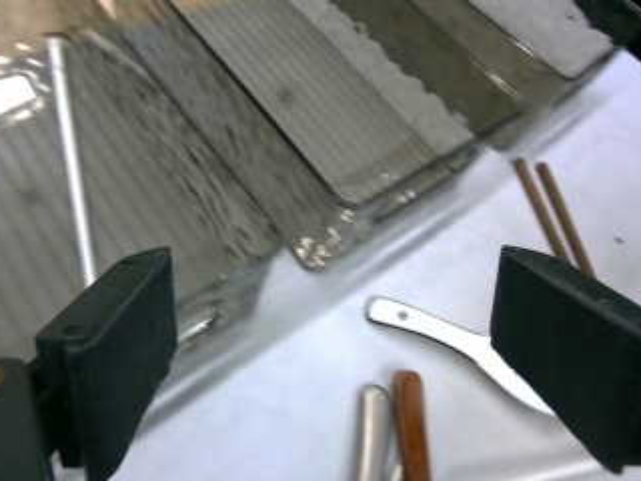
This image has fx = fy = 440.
Is the point at (301, 161) located more distant from the camera compared to the point at (437, 95)? Answer yes or no.
Answer: no
What distance is the point at (211, 201) from the camera at (centimetres)? No need to be exact.
Answer: 23 cm
Determine the additional camera distance of the point at (241, 33) over the point at (93, 193). (in centimetres) No need to be exact.
Answer: 10 cm
Can you tell how far the point at (309, 81) is from the camera (centimetres)? No need to be exact.
Answer: 34 cm
